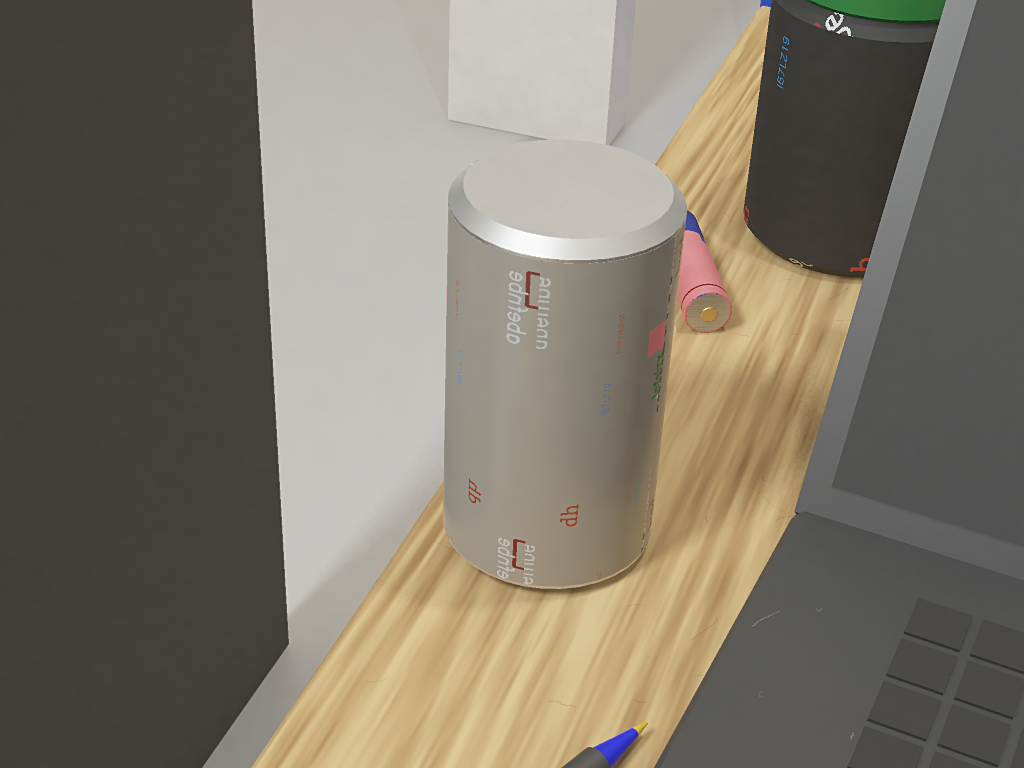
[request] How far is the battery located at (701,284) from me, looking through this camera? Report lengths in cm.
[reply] About 60.7cm.
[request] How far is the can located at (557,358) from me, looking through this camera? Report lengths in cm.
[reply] About 43.8cm.
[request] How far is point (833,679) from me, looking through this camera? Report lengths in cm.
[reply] About 44.8cm.
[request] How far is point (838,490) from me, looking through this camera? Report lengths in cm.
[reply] About 50.5cm.
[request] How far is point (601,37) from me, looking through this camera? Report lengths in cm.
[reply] About 199.8cm.
